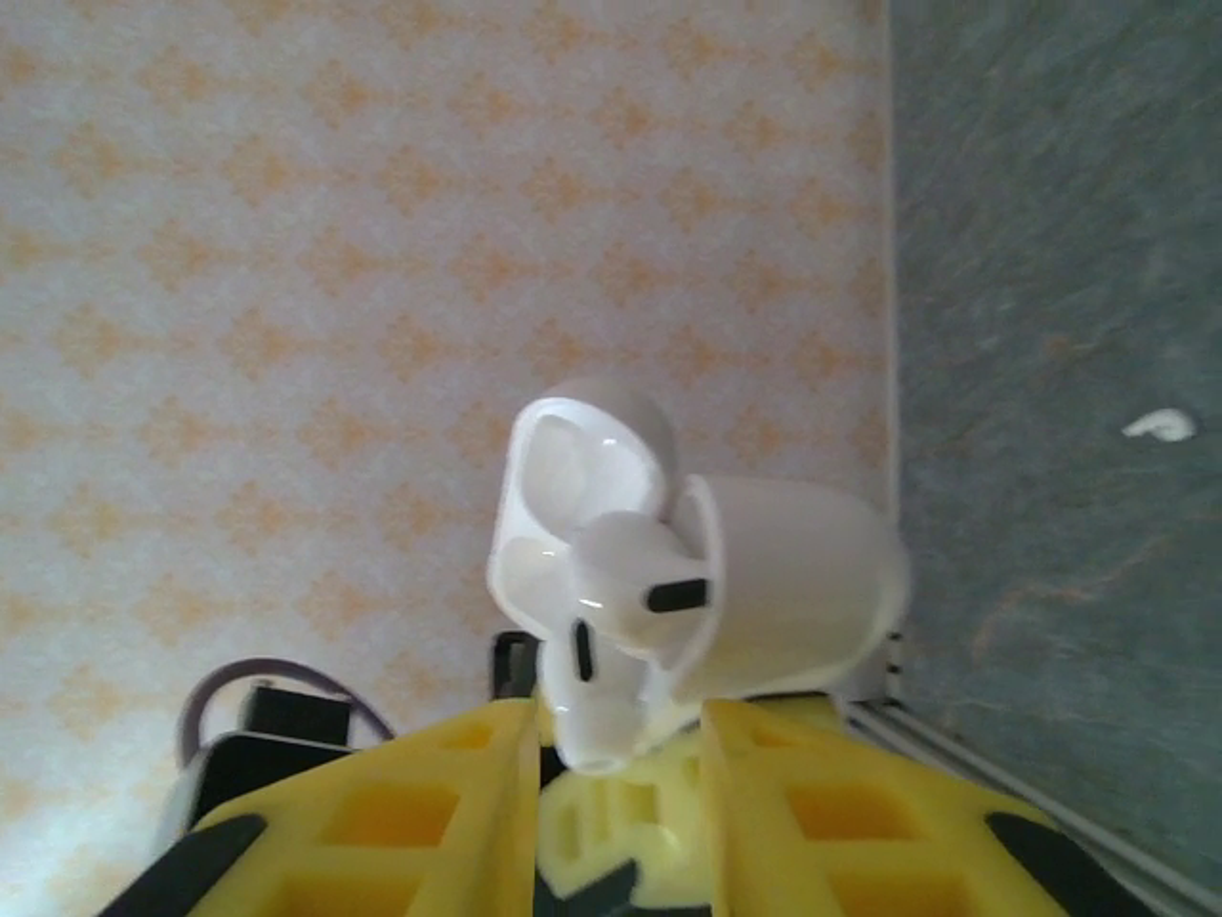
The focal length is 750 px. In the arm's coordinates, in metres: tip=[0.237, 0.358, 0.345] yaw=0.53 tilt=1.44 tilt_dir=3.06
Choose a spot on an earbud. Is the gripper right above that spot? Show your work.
Earbud: at (638, 583)
Where the gripper would land: (665, 731)
Error right in the image ≈ 0.013 m (as if seen from straight overhead; perspective puts the point's pixel left of the landing spot)
Error up in the image ≈ 0.019 m
Image right, in the arm's axes = (cos(yaw), sin(yaw)) = (cos(0.53), sin(0.53)) = (0.863, 0.506)
Image up, in the arm's axes = (-sin(yaw), cos(yaw)) = (-0.506, 0.863)
Move = error right · image right + error up · image up = 0.013 · (0.863, 0.506) + 0.019 · (-0.506, 0.863) = (0.002, 0.023) m
New position = tip + move = (0.237, 0.358) + (0.002, 0.023) = (0.239, 0.381) m
Length of the move = √(0.002² + 0.023²) = 0.023 m
Lined up (within 0.02 m)? 0.023 ≥ 0.02, so no
